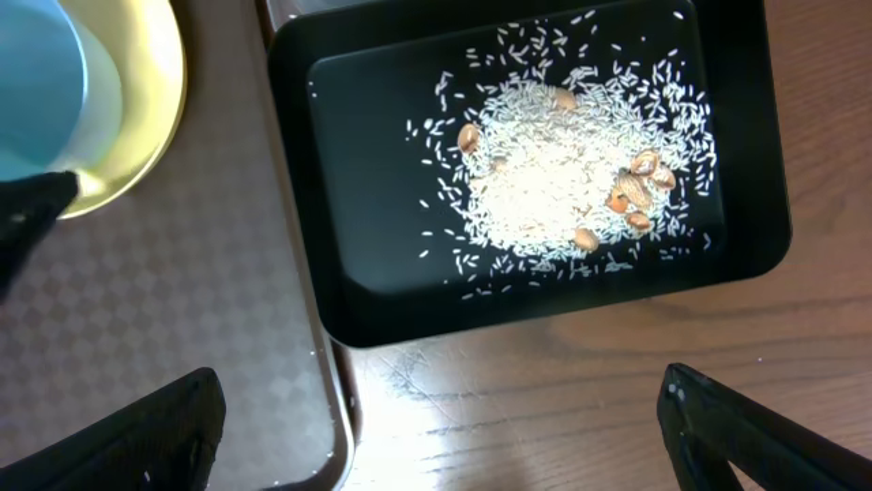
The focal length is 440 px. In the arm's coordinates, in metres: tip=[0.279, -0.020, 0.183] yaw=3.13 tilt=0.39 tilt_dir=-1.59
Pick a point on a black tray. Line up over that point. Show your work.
Black tray: at (354, 205)
Spot straight below the gripper: (432, 286)
Gap right in the picture ≈ -0.050 m
Gap up in the picture ≈ 0.052 m
Picture right, in the arm's axes = (cos(yaw), sin(yaw)) = (cos(3.13), sin(3.13)) = (-1.000, 0.012)
Picture up, in the arm's axes = (-sin(yaw), cos(yaw)) = (-0.012, -1.000)
Move = gap right · picture right + gap up · picture up = -0.050 · (-1.000, 0.012) + 0.052 · (-0.012, -1.000) = (0.049, -0.053) m
Goal = tip + move = (0.279, -0.020) + (0.049, -0.053) = (0.328, -0.073) m
Distance to move = √(0.049² + (-0.053)²) = 0.072 m
Lined up before moving (within 0.02 m)? 0.072 ≥ 0.02, so no
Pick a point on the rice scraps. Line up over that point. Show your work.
Rice scraps: at (559, 177)
Spot straight below the gripper: (432, 286)
Gap right in the picture ≈ 0.079 m
Gap up in the picture ≈ 0.070 m
Picture right, in the arm's axes = (cos(yaw), sin(yaw)) = (cos(3.13), sin(3.13)) = (-1.000, 0.012)
Picture up, in the arm's axes = (-sin(yaw), cos(yaw)) = (-0.012, -1.000)
Move = gap right · picture right + gap up · picture up = 0.079 · (-1.000, 0.012) + 0.070 · (-0.012, -1.000) = (-0.080, -0.069) m
Goal = tip + move = (0.279, -0.020) + (-0.080, -0.069) = (0.199, -0.089) m
Distance to move = √((-0.080)² + (-0.069)²) = 0.106 m
Lined up before moving (within 0.02 m)? 0.106 ≥ 0.02, so no
